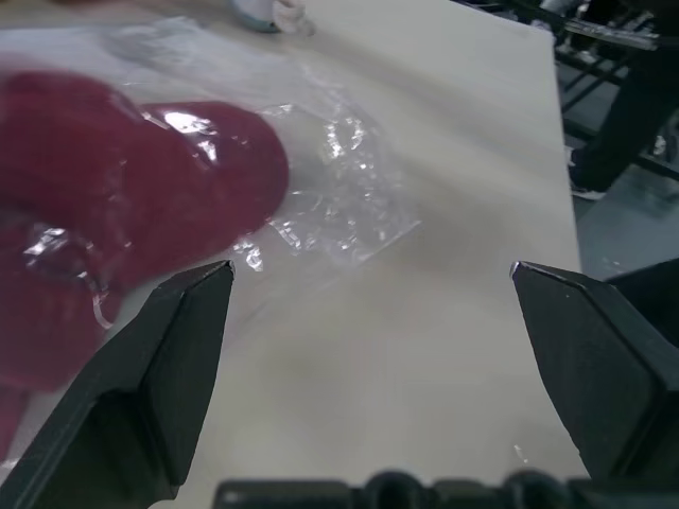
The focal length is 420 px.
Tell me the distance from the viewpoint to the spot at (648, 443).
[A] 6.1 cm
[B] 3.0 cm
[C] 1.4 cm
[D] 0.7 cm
A
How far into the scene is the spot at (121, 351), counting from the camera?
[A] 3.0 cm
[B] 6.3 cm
B
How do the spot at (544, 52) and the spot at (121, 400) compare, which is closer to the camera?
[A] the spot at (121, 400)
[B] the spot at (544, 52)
A
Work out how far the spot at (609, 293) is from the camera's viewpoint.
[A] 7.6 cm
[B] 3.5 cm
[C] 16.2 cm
A
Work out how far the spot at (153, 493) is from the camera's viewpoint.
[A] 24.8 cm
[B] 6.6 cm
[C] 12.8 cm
B
